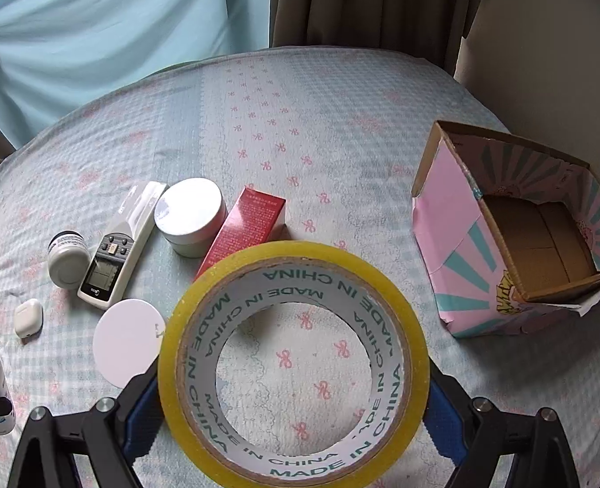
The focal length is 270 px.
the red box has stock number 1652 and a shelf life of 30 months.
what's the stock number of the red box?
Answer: the red box's stock number is 1652.
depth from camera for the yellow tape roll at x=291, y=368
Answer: about 0.200 m
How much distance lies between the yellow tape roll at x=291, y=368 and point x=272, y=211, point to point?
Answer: about 0.132 m
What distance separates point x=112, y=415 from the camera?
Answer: about 0.057 m
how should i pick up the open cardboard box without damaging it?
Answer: grip it gently by a side wall and don't squeeze hard, since thin cardboard can crush.
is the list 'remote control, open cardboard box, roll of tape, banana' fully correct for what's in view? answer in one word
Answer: no
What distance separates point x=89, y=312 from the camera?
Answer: about 0.217 m
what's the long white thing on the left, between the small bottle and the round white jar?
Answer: it's a white remote control with a small screen and buttons.
